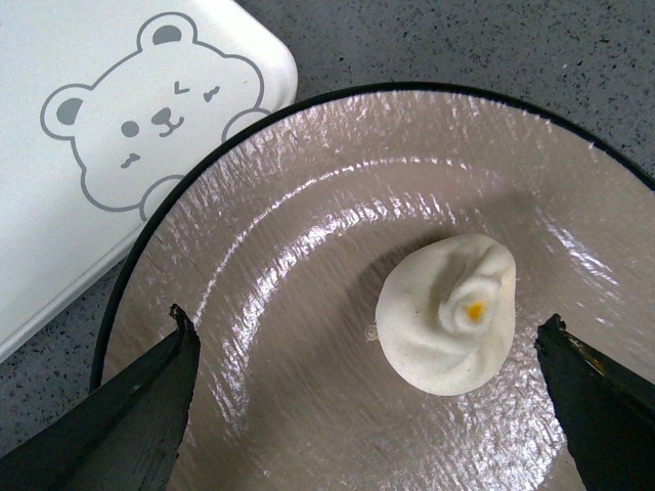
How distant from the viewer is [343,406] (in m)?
0.155

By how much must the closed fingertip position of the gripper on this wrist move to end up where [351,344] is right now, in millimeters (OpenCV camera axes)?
(1, 15, 59)

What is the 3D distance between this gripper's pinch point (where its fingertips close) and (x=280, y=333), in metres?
0.066

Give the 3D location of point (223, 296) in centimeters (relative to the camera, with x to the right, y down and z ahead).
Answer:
(-3.9, 1.7, 15.6)

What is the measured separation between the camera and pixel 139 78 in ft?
0.750

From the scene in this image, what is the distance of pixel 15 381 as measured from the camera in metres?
0.184

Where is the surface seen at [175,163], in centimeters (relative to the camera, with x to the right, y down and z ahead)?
(-7.8, -4.6, 21.1)

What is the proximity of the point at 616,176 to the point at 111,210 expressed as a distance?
223mm

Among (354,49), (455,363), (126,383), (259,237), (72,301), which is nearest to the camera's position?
(126,383)

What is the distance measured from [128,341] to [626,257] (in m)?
0.180

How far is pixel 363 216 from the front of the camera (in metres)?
0.169

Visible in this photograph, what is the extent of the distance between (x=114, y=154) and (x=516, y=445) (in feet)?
0.750

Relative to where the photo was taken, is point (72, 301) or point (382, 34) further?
point (382, 34)

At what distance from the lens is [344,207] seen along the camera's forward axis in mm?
168

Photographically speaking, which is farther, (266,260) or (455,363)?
(266,260)

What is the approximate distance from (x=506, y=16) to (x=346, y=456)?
240 mm

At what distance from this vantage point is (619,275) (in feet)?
0.491

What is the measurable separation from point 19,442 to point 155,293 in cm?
10.5

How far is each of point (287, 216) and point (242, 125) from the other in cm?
7.9

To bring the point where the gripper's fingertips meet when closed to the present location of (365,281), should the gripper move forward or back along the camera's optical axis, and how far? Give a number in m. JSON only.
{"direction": "forward", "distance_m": 0.065}

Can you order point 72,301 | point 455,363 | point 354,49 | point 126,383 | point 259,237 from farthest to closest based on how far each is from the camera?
point 354,49 → point 72,301 → point 259,237 → point 455,363 → point 126,383

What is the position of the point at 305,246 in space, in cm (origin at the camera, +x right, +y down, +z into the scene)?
(-0.9, -0.2, 16.7)

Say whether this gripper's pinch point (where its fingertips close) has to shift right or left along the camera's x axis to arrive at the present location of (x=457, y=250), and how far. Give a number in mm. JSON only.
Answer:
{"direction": "right", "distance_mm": 42}

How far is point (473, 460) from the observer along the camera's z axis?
14.7 cm

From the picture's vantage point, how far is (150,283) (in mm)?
144

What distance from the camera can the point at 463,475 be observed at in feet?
0.480

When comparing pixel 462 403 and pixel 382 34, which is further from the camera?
pixel 382 34
